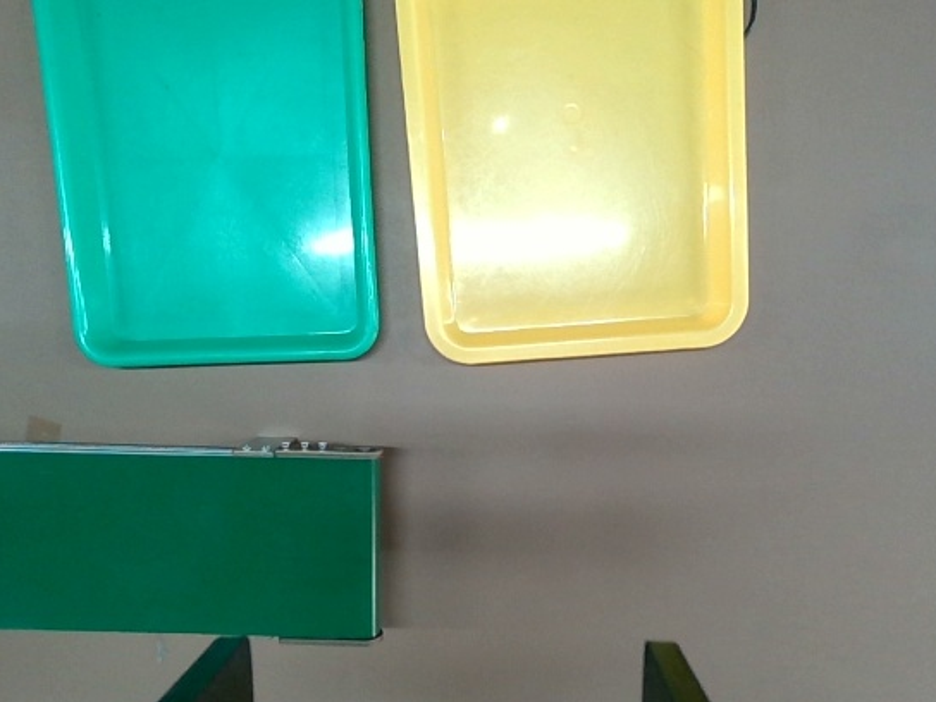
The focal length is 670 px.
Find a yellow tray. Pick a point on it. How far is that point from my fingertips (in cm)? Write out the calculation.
Where the fingertips would meet: at (454, 658), depth ≈ 16.4 cm
Yellow tray: at (575, 128), depth ≈ 54.4 cm
Forward = object depth - fingertip depth = 54.4 - 16.4 = 38.0 cm
Right of the fingertips ≈ 7.4 cm
Down from the fingertips ≈ -29.6 cm
Distance = √(forward² + right² + down²) = √(38.0² + 7.4² + (-29.6)²) = 48.7 cm
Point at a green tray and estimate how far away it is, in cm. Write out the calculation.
Position in the image: (209, 119)
Opposite edges: (58, 186), (369, 170)
Size in pixels = √((369 - 58)² + (186 - 170)²) = 311 px
Actual size ≈ 25.2 cm
Distance from the camera = focal length × actual size / size in pixels = 670 × 25.2 / 311 = 54.3 cm
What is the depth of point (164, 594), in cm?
52.9
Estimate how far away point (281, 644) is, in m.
0.606
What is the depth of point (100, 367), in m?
0.573
